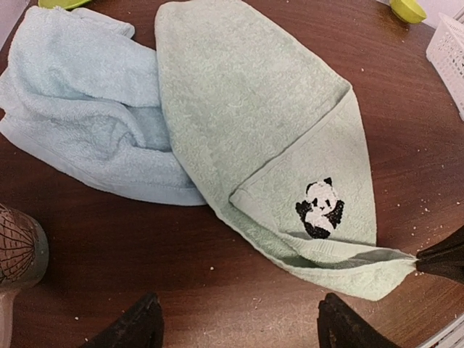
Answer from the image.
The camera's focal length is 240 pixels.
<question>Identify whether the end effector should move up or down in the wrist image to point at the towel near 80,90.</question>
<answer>up</answer>
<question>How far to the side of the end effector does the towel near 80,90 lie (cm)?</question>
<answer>16.2 to the left</answer>
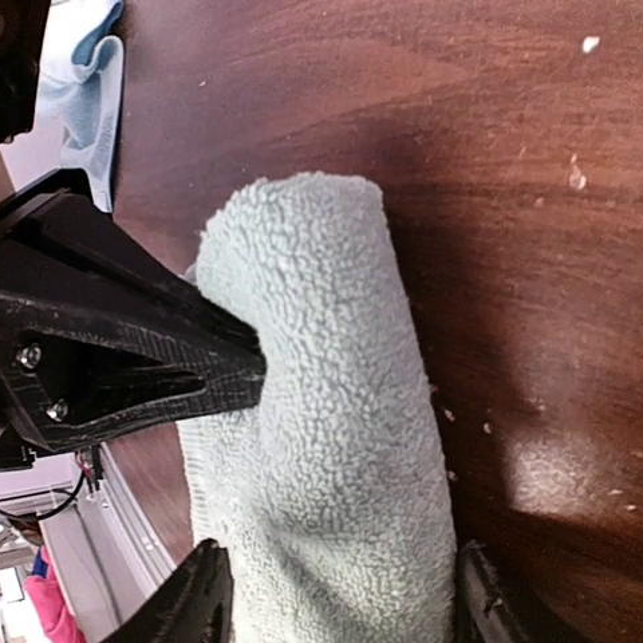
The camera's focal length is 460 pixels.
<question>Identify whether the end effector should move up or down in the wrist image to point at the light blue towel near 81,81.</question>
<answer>up</answer>
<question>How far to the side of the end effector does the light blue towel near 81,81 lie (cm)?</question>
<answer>21.7 to the left</answer>
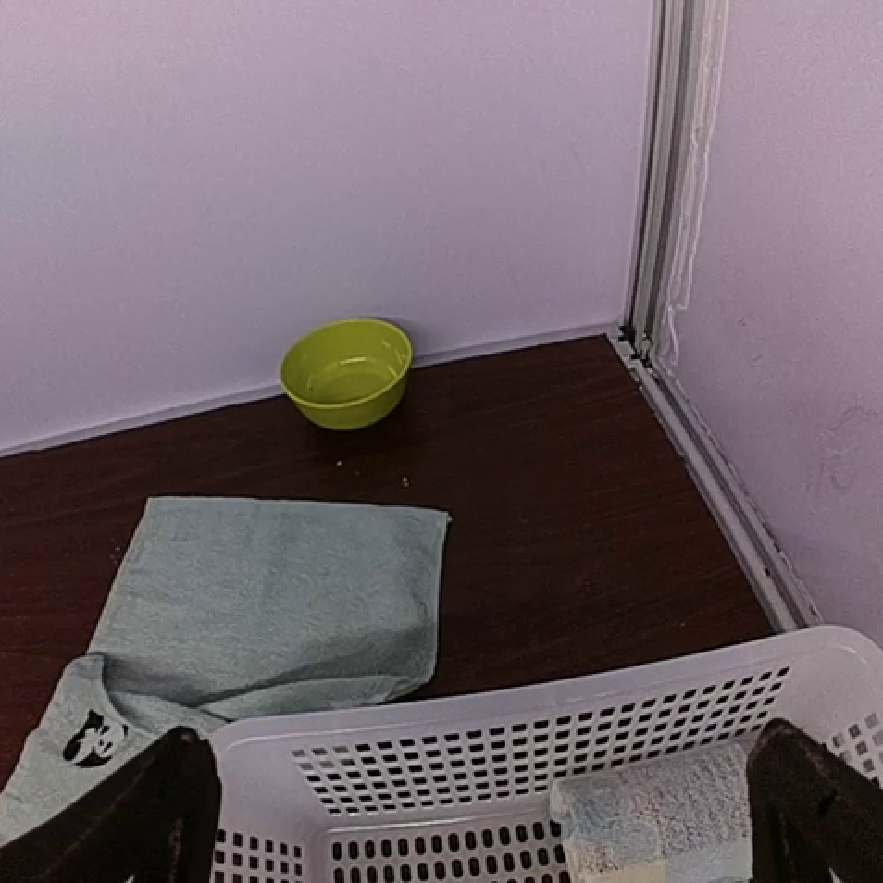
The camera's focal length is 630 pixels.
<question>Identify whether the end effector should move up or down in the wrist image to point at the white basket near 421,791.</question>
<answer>down</answer>
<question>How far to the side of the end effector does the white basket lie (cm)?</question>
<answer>2.8 to the left</answer>
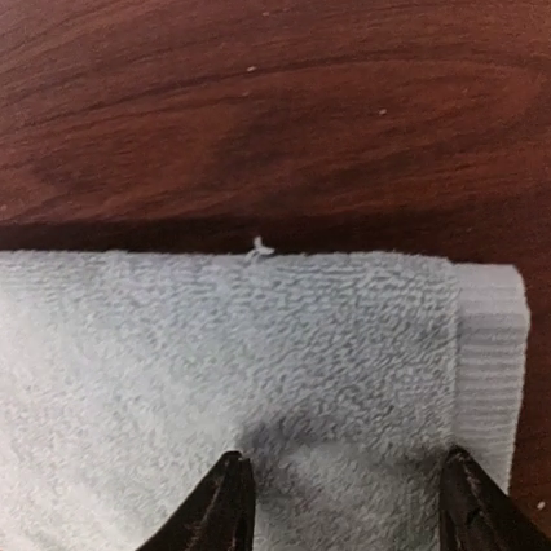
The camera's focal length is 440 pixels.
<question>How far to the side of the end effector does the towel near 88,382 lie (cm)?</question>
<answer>7.0 to the left</answer>
